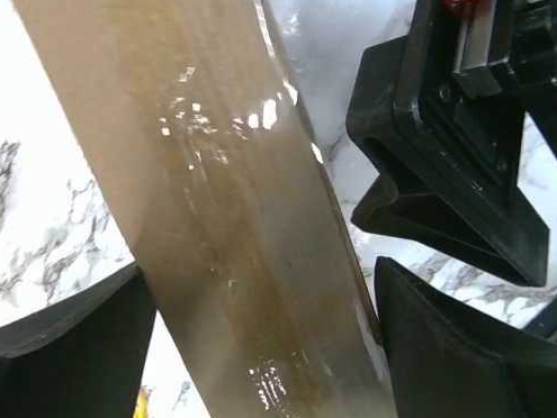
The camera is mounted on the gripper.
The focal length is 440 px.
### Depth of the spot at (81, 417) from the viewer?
It's 91 mm away.

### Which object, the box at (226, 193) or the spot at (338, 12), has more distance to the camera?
The spot at (338, 12) is the more distant one.

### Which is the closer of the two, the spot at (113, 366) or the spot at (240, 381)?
The spot at (113, 366), by the look of it.

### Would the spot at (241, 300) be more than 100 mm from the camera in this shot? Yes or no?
yes

